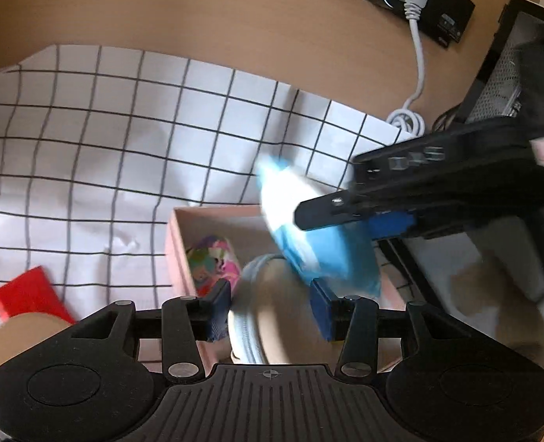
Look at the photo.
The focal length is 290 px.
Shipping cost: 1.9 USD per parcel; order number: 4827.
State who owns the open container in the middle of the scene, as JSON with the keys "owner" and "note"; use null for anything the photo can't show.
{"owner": null, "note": "The photo can't show who owns the container."}
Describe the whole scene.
A black gripper reaches over an open pinkish-beige box that holds a light blue and white item, a tan rounded item and something colorful in pink. The box sits on a white surface with a dark grid pattern, with a brown area behind it. Something red and a tan object are partly visible at the left edge, and a coiled cable hangs at the upper right.
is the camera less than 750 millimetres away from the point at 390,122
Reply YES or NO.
YES
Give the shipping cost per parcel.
1.9 USD
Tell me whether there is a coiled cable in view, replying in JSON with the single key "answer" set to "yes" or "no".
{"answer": "yes"}
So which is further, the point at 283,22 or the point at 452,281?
the point at 452,281
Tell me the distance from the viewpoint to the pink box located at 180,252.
233 millimetres
